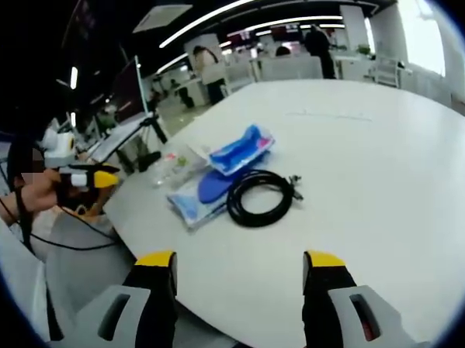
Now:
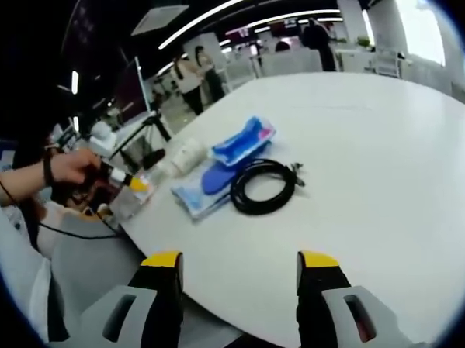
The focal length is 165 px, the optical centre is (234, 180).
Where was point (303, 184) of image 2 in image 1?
[300, 198]
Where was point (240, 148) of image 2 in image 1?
[238, 157]
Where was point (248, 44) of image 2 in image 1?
[249, 47]
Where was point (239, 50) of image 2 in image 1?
[239, 53]
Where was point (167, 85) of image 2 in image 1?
[165, 84]
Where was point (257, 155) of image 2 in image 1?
[254, 165]
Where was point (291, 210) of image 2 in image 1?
[289, 222]
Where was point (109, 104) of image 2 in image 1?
[107, 100]
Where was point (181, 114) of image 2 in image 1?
[178, 114]
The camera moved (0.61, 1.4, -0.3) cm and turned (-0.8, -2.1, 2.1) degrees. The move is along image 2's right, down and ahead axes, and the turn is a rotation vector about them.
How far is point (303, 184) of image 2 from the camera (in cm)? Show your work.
Match in image 1: (300, 198)
Lens distortion: small
Corrected for the turn = (300, 198) rotated by (0.8, 2.1, -2.1) degrees = (308, 193)
Parallax in y = 193 − 184 = 9 px, too small to triangulate
Estimated depth ≈ 23.3 cm
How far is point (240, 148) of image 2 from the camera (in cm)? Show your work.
Match in image 1: (238, 157)
Lens distortion: small
Corrected for the turn = (238, 157) rotated by (0.8, 2.1, -2.1) degrees = (243, 154)
Parallax in y = 154 − 148 = 6 px, too small to triangulate
Estimated depth ≈ 34.3 cm
